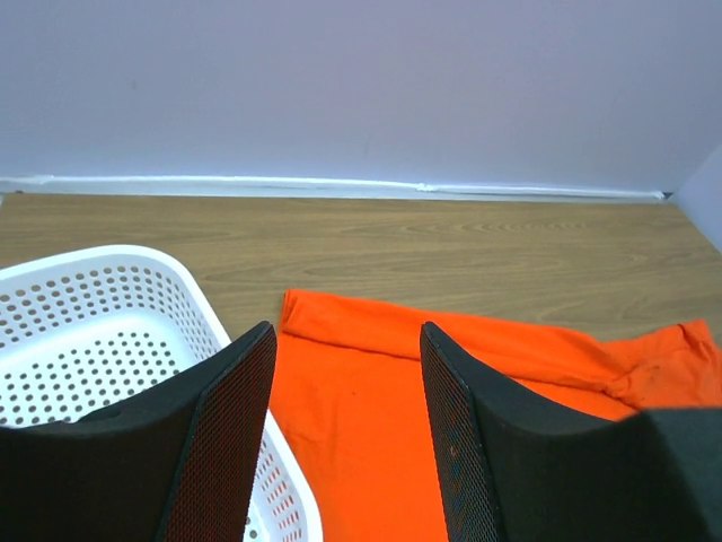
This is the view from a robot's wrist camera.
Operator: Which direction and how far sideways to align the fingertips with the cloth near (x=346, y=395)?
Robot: left: 1.2 centimeters
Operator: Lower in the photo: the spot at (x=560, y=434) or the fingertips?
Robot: the spot at (x=560, y=434)
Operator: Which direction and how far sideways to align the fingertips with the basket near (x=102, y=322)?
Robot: left: 25.9 centimeters
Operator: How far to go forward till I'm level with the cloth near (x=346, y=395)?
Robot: 11.1 centimeters
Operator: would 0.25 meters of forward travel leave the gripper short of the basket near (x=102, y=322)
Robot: no
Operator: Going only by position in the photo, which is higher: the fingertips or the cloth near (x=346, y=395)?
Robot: the fingertips
